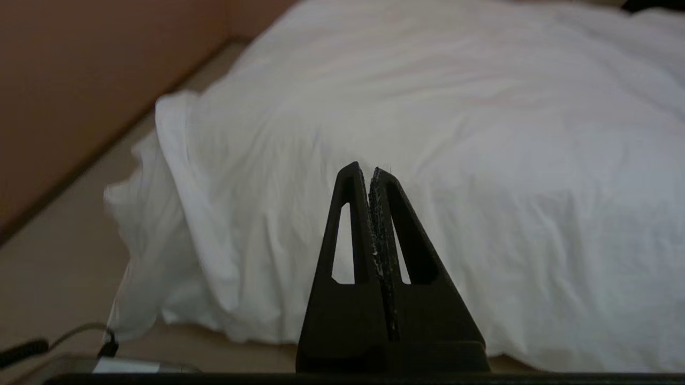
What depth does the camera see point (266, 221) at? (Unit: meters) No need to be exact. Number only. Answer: 0.57
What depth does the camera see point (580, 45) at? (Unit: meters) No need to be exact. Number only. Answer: 1.16
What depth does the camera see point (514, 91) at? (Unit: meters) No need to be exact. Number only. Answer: 0.75
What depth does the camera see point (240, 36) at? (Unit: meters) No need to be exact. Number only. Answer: 2.65
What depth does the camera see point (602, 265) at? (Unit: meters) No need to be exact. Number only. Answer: 0.57
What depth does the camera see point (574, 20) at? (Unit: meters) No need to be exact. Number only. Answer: 1.51
